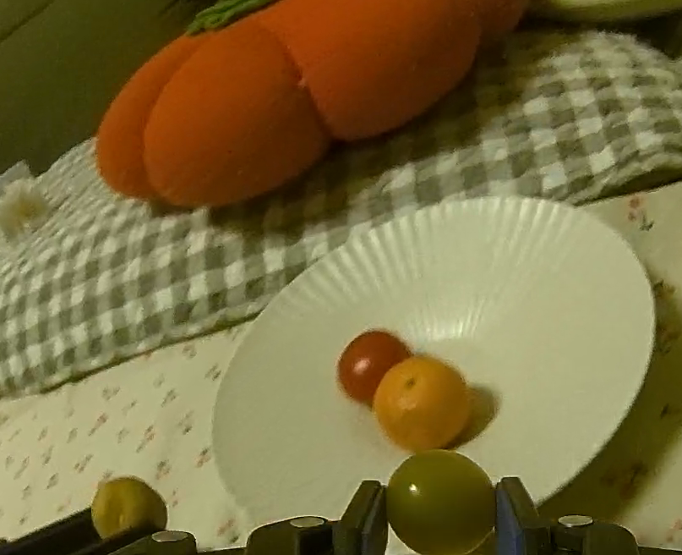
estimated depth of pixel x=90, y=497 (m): 0.37
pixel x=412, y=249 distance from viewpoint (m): 0.36
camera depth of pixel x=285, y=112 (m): 0.38
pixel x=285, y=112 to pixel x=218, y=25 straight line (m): 0.13
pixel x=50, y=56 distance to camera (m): 0.95
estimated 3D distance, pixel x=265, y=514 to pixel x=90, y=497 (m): 0.19
